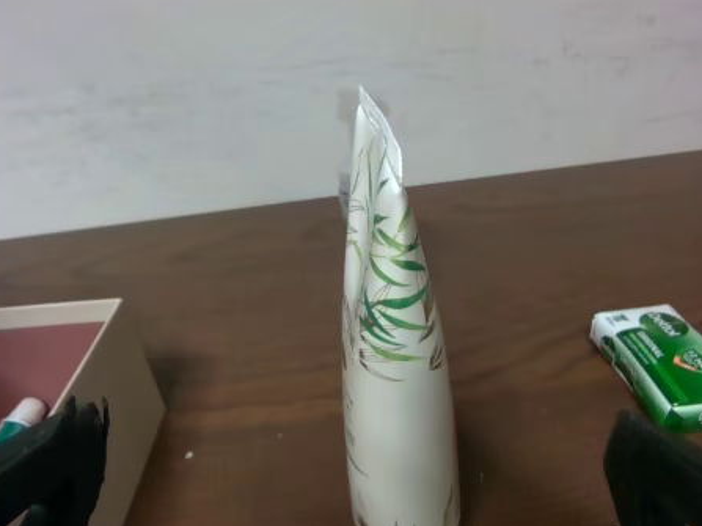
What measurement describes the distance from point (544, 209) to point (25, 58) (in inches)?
21.47

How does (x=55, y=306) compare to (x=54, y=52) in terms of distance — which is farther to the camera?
(x=54, y=52)

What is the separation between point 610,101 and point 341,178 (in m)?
0.317

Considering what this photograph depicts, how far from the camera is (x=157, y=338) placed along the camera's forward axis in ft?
1.335

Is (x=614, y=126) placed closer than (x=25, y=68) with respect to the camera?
No

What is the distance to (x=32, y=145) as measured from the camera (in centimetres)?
54.6

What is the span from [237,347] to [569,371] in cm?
23.5

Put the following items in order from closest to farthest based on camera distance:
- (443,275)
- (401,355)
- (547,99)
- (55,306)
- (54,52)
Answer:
(401,355) < (55,306) < (443,275) < (54,52) < (547,99)

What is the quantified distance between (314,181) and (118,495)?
1.316 feet

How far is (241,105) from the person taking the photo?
1.775 ft

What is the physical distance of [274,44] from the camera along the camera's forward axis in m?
0.512

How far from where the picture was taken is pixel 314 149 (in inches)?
22.51

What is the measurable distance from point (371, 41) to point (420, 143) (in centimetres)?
12.3

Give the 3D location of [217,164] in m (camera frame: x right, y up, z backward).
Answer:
(-0.149, 0.111, -0.572)

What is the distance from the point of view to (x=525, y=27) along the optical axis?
1.715 feet

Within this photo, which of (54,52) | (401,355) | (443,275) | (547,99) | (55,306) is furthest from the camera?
(547,99)

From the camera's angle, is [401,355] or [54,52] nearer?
[401,355]

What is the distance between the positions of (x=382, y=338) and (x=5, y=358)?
256mm

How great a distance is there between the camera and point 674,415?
0.269 m

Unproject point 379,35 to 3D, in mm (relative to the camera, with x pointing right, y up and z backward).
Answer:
(29, 231, -516)

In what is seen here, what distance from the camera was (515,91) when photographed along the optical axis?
55.7cm

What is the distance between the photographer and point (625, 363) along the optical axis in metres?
0.307

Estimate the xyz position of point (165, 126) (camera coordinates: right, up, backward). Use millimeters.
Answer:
(-198, 147, -546)
